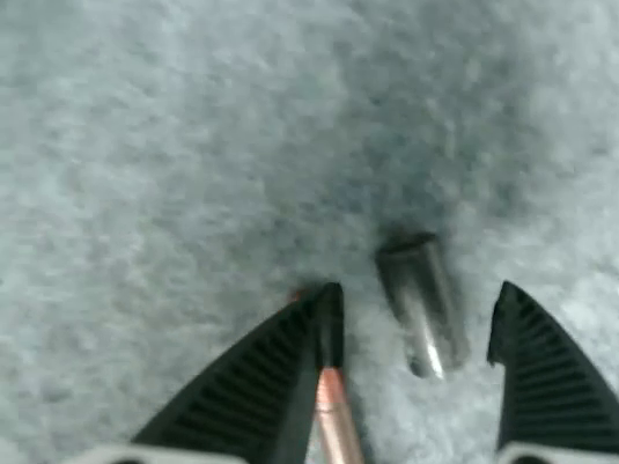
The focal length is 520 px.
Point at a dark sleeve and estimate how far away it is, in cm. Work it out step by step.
Position in the image: (422, 314)
Edge pixels: (401, 237), (446, 371)
Size in the image = √((446 − 401)² + (371 − 237)²) = 141 px
Actual size ≈ 3.7 cm
Depth = focal length × actual size ÷ size in the image = 520 × 3.7 ÷ 141 = 13.6 cm
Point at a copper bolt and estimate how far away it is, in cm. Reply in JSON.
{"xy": [336, 417], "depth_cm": 13.4}
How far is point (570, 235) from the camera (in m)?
0.151
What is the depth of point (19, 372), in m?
0.125
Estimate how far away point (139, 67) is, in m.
0.126
